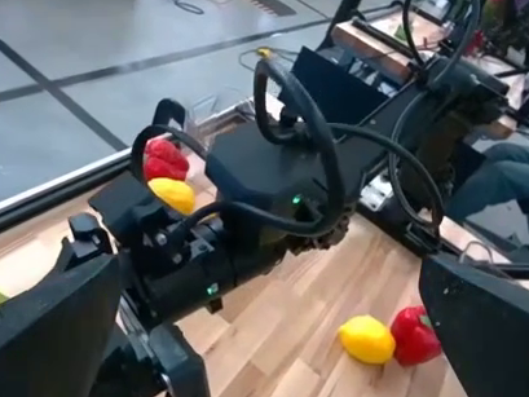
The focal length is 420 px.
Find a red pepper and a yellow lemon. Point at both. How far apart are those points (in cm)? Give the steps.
Red pepper: at (417, 342), depth ~ 53.4 cm
Yellow lemon: at (367, 340), depth ~ 53.4 cm
Difference across the image ~ 6.4 cm
Depth difference = 53.4 - 53.4 = 0.0 cm
Straight-line distance = sqrt(difference across the image**2 + depth difference**2) = sqrt(6.4**2 + 0.0**2) = 6.4 cm
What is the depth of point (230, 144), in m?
0.257
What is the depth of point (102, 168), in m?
0.624
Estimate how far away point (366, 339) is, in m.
0.534
